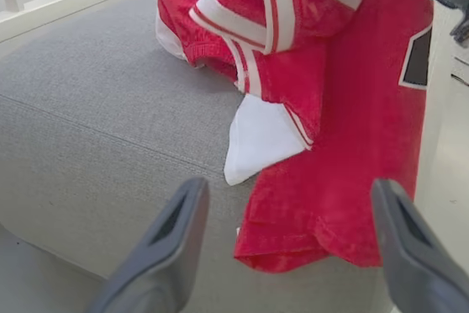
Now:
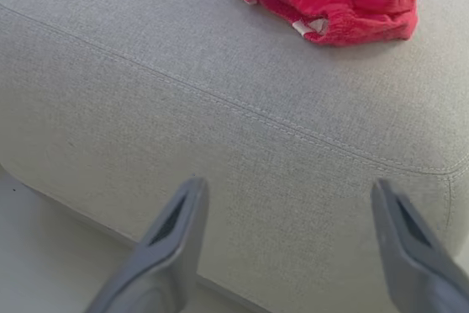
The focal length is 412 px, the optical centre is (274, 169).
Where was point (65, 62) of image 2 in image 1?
[41, 135]
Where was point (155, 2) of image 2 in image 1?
[115, 76]
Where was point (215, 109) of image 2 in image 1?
[165, 166]
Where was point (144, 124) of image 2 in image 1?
[107, 182]
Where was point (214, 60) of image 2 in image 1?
[163, 123]
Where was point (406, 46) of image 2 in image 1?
hidden
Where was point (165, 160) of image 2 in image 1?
[129, 212]
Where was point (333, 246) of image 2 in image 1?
[277, 278]
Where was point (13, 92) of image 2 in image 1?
[1, 161]
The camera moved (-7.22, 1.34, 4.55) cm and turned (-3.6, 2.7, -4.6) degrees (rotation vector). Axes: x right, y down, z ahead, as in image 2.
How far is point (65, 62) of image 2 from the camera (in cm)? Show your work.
Same point in image 1: (41, 135)
Lens distortion: small
With the camera's turn undone = (41, 135) rotated by (3.6, -2.7, 4.6) degrees = (17, 87)
Shift in x = 17 - 65 = -48 px
Pixels from centre = 17 - 274 = -257 px
Depth = (focal length * move right - pixels from centre * move ahead) / shift = (412 * (-7.22) - (-257) * 4.55) / (-48) = (-2974.64 - (-1169.35)) / (-48) = -1805.29 / (-48) = 37.6 cm
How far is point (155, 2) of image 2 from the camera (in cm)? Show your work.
Same point in image 1: (115, 76)
Lens distortion: small
With the camera's turn undone = (115, 76) rotated by (3.6, -2.7, 4.6) degrees = (99, 32)
Shift in x = 99 - 155 = -56 px
Pixels from centre = 99 - 274 = -175 px
Depth = (focal length * move right - pixels from centre * move ahead) / shift = (412 * (-7.22) - (-175) * 4.55) / (-56) = (-2974.64 - (-796.25)) / (-56) = -2178.39 / (-56) = 38.9 cm
